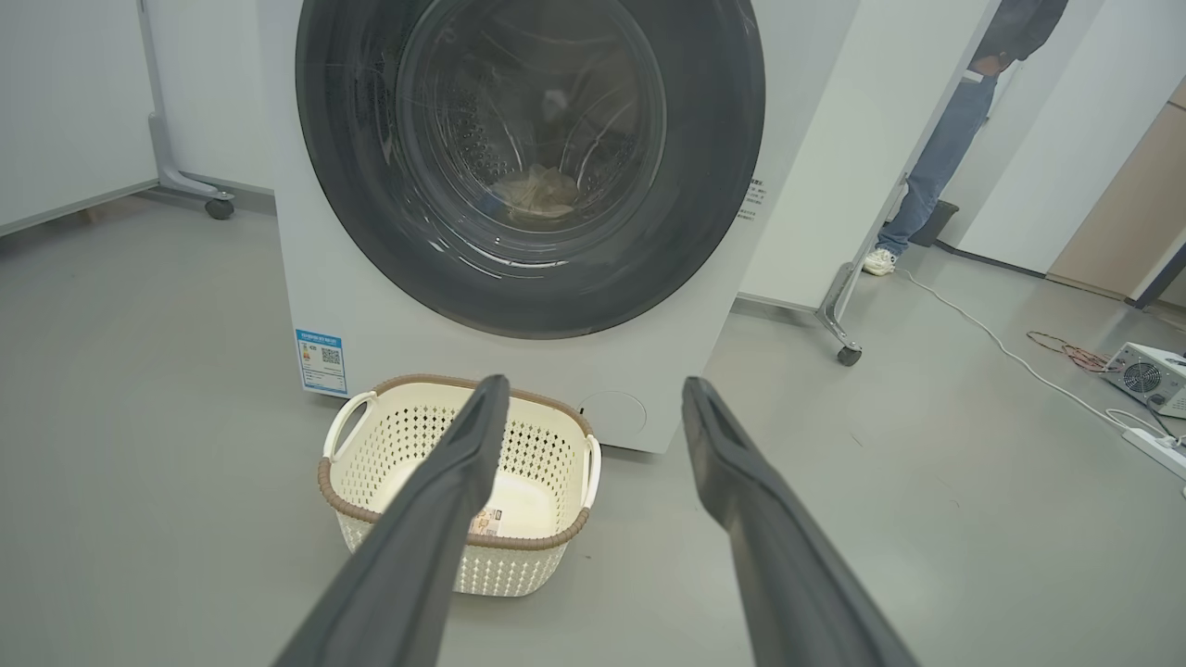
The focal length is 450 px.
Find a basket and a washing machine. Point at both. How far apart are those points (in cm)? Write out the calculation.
Basket: at (533, 517), depth ≈ 62.6 cm
Washing machine: at (529, 228), depth ≈ 61.6 cm
Offset across the image ≈ 39.8 cm
Depth offset = 62.6 − 61.6 = 1.0 cm
Total distance = √(offset across the image² + depth offset²) = √(39.8² + 1.0²) = 39.8 cm
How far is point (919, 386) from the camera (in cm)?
124.8
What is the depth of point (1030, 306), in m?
2.401
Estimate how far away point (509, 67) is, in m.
0.515
